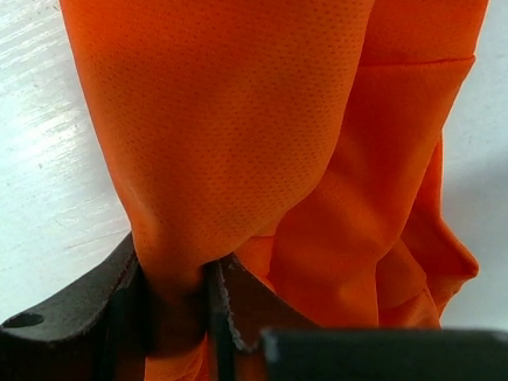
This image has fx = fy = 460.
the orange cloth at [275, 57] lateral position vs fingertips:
0.8 inches right
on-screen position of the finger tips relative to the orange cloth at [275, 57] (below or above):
below
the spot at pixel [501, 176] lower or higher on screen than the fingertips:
higher
